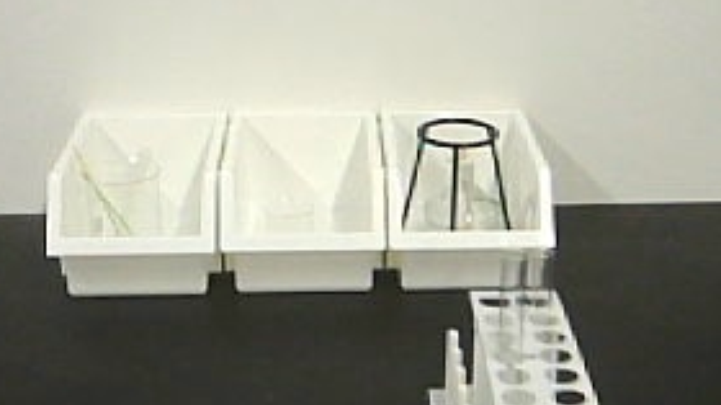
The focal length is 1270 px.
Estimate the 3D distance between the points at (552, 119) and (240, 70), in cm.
33.4
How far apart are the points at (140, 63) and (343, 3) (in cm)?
21.9
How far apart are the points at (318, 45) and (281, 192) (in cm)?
16.0
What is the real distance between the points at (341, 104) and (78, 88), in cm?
27.4
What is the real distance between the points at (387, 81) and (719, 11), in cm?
35.2
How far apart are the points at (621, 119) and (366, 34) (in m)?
0.286
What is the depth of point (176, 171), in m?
1.349
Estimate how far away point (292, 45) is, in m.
1.319
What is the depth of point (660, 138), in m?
1.367
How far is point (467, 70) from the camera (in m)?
1.323
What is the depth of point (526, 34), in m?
1.308
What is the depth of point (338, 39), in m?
1.312
